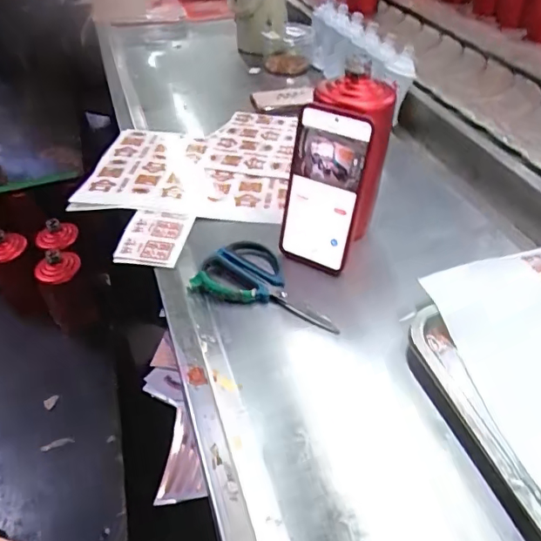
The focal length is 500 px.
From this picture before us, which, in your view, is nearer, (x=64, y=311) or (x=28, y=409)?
(x=28, y=409)

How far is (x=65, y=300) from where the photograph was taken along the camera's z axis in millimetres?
1159

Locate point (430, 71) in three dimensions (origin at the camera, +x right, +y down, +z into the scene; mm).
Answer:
(314, -389, 992)

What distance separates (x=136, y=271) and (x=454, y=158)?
706 mm

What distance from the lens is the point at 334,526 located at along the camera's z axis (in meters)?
0.357

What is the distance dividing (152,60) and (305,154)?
80.1 centimetres

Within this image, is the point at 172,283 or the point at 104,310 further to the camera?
the point at 104,310

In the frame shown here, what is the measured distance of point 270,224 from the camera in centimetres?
63.3

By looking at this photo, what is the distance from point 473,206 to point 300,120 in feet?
0.973

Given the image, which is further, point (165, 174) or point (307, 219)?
point (165, 174)

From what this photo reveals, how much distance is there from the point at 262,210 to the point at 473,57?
25.69 inches

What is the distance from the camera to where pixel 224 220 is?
0.643 metres

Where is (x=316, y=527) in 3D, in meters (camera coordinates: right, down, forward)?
(0.033, 0.183, 0.356)

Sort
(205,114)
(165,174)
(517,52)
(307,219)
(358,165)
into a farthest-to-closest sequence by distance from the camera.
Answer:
(205,114) > (517,52) > (165,174) > (307,219) > (358,165)

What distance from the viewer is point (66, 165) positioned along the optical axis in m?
1.109

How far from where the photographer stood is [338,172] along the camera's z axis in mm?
512

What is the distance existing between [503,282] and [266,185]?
337 millimetres

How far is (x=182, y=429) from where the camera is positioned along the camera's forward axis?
72.0 cm

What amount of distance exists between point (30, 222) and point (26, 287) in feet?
0.506

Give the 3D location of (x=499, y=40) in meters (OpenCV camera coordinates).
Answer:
(0.514, -0.516, 1.136)

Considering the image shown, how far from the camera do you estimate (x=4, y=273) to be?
3.666 feet

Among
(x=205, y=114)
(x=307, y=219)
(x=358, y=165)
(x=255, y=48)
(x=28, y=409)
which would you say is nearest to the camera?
(x=358, y=165)

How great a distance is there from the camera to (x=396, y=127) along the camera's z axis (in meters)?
0.864
